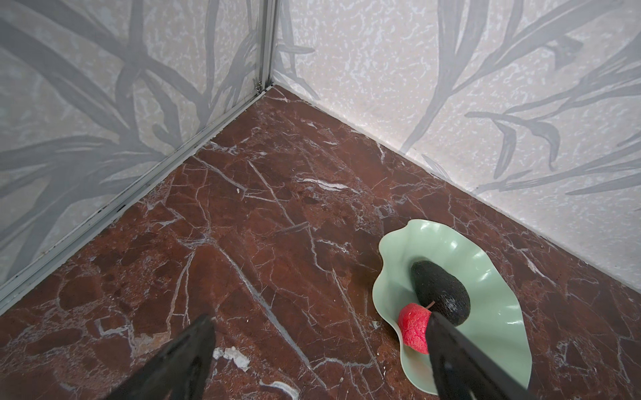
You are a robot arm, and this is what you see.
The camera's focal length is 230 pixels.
Q1. Tell me the sideways offset of the pale green fruit bowl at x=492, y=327 relative to the end effector. (in centimetres) Answer in a sentence.
A1. Centering the tool tip on the pale green fruit bowl calls for a sideways translation of 25.6cm to the right.

Q2. fingertips to the pale green fruit bowl, forward component along the gripper's pointing direction only? (in centimetres) Answer in a sentence.
A2. The approach-axis offset between the TCP and the pale green fruit bowl is 15.0cm.

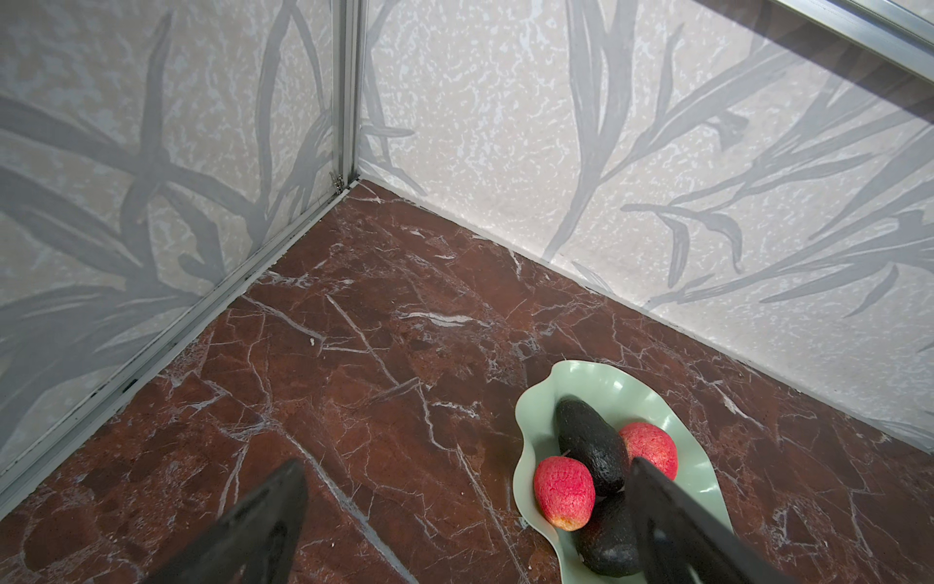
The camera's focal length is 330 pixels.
Q3. Tell me the sideways offset of the fruit bowl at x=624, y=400 relative to the end effector. (in centimetres) Answer in a sentence.
A3. Centering the tool tip on the fruit bowl calls for a sideways translation of 19.3cm to the right.

Q4. fingertips to the fruit bowl, forward component along the gripper's pointing direction only? (in centimetres) Answer in a sentence.
A4. The approach-axis offset between the TCP and the fruit bowl is 23.1cm.

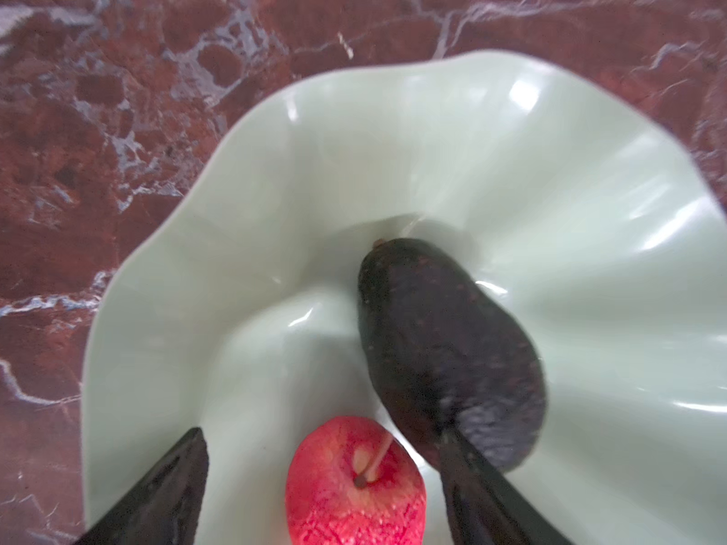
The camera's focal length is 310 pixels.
Q5. Tell me the sideways offset of the fruit bowl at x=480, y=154 relative to the end effector. (in centimetres) Answer in a sentence.
A5. Centering the tool tip on the fruit bowl calls for a sideways translation of 5.7cm to the right.

Q6. fingertips to the fruit bowl, forward component along the gripper's pointing direction only? (in centimetres) Answer in a sentence.
A6. The approach-axis offset between the TCP and the fruit bowl is 5.1cm.

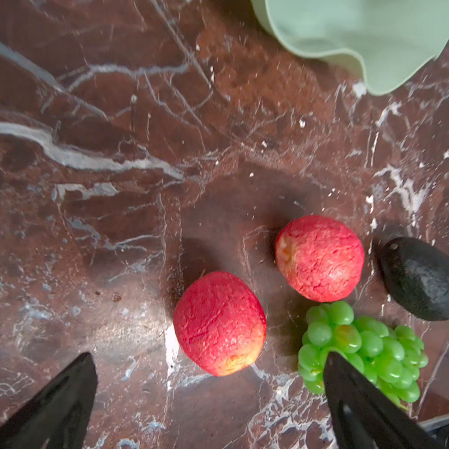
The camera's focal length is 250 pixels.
Q7. Tell me the sideways offset of the pale green fruit bowl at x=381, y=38 relative to the end effector. (in centimetres) Answer in a sentence.
A7. Centering the tool tip on the pale green fruit bowl calls for a sideways translation of 13.7cm to the right.

Q8. fingertips to the pale green fruit bowl, forward component along the gripper's pointing direction only? (in centimetres) Answer in a sentence.
A8. The approach-axis offset between the TCP and the pale green fruit bowl is 17.2cm.

